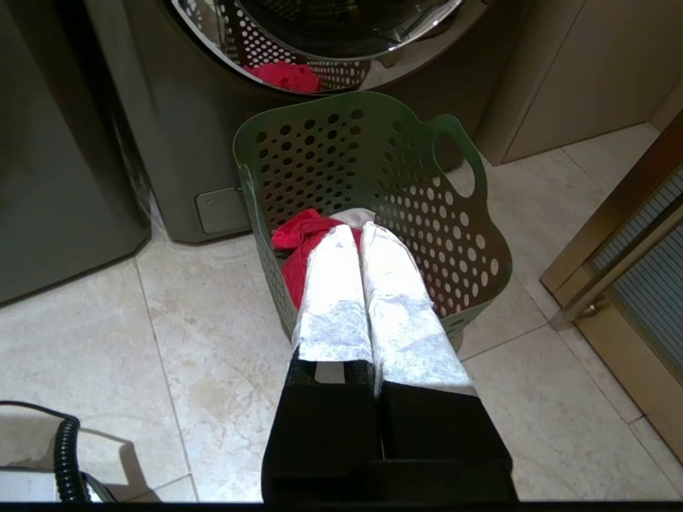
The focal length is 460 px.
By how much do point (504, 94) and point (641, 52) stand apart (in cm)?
29.0

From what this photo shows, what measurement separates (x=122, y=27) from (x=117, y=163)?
0.854 feet

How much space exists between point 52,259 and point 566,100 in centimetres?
105.9

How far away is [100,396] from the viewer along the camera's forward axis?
2.399 ft

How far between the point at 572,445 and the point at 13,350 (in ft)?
3.116

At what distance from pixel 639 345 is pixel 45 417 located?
0.966 m

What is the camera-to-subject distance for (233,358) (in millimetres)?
792

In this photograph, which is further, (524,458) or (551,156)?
(551,156)

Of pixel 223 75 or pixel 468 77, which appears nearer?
pixel 223 75

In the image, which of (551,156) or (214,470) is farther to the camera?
(551,156)

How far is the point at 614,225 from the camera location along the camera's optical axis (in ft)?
2.447

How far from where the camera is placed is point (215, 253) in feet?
2.965

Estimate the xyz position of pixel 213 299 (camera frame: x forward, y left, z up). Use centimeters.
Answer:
(85.0, 24.0, -8.1)

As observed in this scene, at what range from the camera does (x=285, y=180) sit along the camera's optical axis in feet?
2.574

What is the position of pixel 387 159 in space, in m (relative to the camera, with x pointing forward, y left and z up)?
(0.802, -0.078, 0.167)

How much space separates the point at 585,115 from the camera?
1.071m

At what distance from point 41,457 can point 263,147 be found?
0.579m

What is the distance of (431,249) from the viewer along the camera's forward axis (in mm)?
749

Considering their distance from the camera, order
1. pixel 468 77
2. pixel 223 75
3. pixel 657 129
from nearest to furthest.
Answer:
pixel 223 75
pixel 468 77
pixel 657 129

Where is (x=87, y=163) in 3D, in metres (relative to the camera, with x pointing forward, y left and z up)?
(0.667, 0.380, 0.139)

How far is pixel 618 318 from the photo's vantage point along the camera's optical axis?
0.792 m

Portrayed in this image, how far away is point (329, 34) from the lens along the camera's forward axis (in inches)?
26.17

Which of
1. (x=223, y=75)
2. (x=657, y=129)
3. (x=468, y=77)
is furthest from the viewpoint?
(x=657, y=129)
